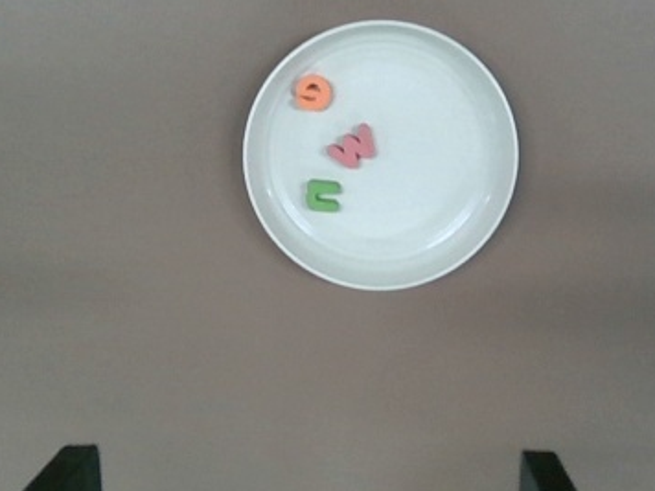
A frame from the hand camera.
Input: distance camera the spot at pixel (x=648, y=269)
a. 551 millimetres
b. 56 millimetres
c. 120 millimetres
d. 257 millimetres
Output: a
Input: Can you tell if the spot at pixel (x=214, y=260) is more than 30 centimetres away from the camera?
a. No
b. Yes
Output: b
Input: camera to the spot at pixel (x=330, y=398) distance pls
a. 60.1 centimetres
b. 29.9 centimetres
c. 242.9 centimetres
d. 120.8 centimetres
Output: a
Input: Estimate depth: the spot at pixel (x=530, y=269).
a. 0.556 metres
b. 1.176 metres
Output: a
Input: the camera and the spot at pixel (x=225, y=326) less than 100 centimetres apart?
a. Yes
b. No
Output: a
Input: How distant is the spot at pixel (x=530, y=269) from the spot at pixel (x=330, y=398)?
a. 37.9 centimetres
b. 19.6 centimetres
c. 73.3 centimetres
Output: b
